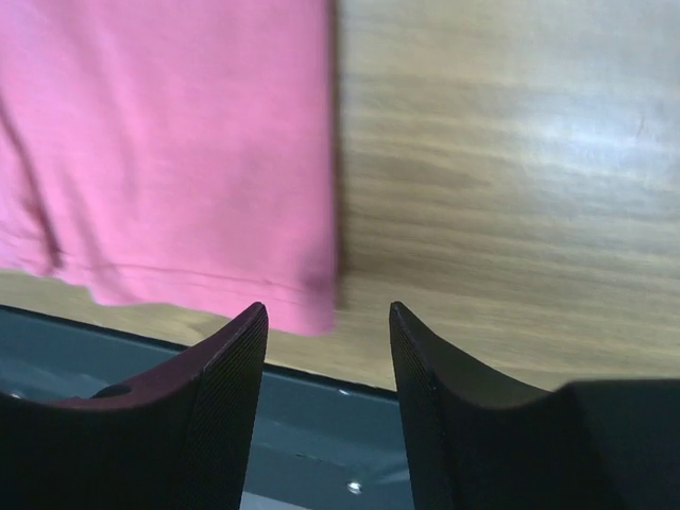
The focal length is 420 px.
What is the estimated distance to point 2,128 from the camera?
0.174m

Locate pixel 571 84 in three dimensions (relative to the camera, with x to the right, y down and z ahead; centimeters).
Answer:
(6.7, -5.0, 12.0)

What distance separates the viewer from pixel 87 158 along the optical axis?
17.3 cm

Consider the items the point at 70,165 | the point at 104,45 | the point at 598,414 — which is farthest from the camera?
the point at 70,165

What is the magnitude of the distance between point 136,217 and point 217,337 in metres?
0.098

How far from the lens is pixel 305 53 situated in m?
0.132

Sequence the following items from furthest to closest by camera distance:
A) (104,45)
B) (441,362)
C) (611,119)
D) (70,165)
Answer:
(70,165) → (104,45) → (611,119) → (441,362)

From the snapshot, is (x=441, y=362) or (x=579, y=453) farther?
(x=441, y=362)

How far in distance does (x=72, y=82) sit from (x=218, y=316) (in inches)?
4.52

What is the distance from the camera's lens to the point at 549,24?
11.4 cm

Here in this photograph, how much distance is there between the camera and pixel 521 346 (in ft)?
0.568

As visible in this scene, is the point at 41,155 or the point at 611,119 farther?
the point at 41,155

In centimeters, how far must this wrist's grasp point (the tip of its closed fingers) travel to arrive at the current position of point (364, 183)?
4.9

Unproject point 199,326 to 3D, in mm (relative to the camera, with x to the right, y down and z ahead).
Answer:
(-74, 36, 213)

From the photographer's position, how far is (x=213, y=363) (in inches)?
3.62

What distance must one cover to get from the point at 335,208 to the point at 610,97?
0.094 m

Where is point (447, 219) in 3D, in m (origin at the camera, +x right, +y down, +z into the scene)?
(0.038, -0.014, 0.151)

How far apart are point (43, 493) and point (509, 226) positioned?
142 millimetres

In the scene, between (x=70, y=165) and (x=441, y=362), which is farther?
(x=70, y=165)

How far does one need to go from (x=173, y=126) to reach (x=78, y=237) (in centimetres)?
8.0

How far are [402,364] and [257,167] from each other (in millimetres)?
89

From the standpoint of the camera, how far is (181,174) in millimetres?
167

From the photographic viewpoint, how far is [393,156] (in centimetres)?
14.4

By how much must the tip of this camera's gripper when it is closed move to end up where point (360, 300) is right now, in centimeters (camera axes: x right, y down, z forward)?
(1.4, -0.1, 3.0)

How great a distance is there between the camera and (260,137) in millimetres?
150

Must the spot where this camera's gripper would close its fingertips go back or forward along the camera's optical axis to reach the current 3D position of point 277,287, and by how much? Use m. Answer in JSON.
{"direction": "forward", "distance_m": 0.034}

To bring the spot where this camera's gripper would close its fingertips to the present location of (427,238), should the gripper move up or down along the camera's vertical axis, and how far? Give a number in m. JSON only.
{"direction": "up", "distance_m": 0.027}
